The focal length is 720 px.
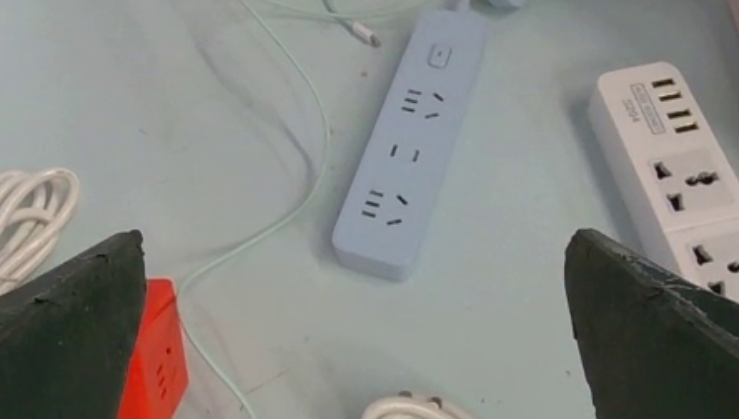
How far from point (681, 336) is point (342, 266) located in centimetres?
30.6

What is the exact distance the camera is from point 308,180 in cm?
42.4

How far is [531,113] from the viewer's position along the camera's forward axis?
435 mm

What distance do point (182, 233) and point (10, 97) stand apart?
0.17m

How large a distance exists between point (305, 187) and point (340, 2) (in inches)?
5.82

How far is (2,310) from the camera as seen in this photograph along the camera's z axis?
101 mm

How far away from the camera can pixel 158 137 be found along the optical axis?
0.45 metres

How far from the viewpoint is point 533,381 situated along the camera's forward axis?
0.36 meters

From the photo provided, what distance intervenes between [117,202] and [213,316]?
99 millimetres

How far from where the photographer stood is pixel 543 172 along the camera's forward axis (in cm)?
41.6

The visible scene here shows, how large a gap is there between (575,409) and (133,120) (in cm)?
31.0

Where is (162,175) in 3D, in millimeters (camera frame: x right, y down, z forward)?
(-126, -21, 433)

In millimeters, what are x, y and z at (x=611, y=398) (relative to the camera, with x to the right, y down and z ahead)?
(41, 32, 125)

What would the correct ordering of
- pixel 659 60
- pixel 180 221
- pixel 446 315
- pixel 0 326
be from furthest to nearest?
pixel 659 60 → pixel 180 221 → pixel 446 315 → pixel 0 326

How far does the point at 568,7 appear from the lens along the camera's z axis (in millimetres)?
472

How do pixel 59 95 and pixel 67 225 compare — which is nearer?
pixel 67 225

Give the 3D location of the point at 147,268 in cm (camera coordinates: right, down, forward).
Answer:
(-12.5, 3.3, 40.5)

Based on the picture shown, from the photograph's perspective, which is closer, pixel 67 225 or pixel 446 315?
pixel 446 315

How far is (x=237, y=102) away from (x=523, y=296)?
8.45 inches

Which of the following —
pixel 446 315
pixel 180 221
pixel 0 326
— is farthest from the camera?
pixel 180 221

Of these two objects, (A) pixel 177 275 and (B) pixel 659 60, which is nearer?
(A) pixel 177 275

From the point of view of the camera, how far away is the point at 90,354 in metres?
0.12

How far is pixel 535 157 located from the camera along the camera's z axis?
0.42m
